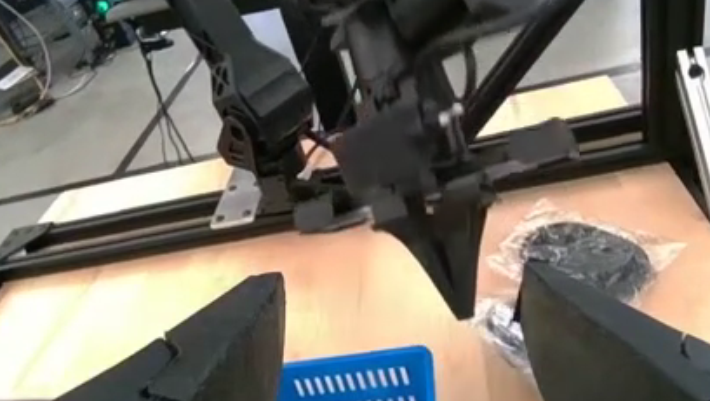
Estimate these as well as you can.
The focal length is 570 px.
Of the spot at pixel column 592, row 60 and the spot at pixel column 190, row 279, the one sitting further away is the spot at pixel column 592, row 60.
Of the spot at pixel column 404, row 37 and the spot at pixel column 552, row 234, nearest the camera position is the spot at pixel column 404, row 37.
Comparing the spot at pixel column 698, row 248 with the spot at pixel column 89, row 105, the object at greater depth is the spot at pixel column 89, row 105.
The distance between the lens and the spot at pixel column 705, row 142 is 16.7 inches.
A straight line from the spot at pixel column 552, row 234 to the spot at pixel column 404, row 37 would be 8.9 inches long.
